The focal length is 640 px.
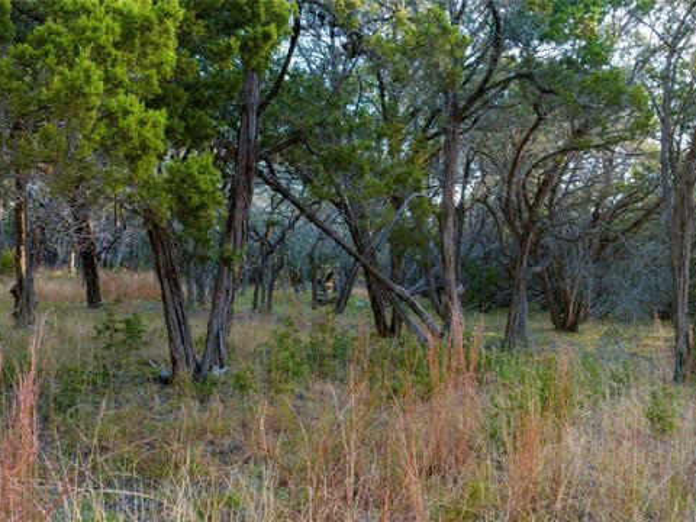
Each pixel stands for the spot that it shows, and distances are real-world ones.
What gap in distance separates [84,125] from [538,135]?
816 centimetres

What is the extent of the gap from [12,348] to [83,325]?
263 centimetres

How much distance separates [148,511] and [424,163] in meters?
7.06

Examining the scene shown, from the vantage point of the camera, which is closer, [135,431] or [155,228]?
[135,431]

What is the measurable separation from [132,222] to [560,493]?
5.07 metres

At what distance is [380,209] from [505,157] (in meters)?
3.43

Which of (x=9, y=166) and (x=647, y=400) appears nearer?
(x=9, y=166)

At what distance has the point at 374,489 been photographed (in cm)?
315

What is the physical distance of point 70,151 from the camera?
3701 mm

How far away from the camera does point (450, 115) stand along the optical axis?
27.7 ft

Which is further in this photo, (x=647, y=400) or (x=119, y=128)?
(x=647, y=400)

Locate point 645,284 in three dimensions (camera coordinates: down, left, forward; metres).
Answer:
(0.59, -7.37, 15.91)

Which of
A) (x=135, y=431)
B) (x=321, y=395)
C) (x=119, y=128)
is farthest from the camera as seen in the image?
(x=321, y=395)

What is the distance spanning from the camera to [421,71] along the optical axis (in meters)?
7.82

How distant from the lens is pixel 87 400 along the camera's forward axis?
18.2 feet

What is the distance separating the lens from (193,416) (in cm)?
486

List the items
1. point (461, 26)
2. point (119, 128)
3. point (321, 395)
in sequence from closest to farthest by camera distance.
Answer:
1. point (119, 128)
2. point (321, 395)
3. point (461, 26)

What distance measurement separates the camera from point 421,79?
7959 millimetres

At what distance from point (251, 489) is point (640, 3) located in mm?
7378

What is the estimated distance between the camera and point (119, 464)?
11.9ft

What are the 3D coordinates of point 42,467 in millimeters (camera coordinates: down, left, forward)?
(1215, 1794, 3771)

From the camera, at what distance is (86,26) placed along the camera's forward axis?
3421 millimetres

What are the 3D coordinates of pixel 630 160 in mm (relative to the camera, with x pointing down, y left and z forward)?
(-1812, -5070, 11559)
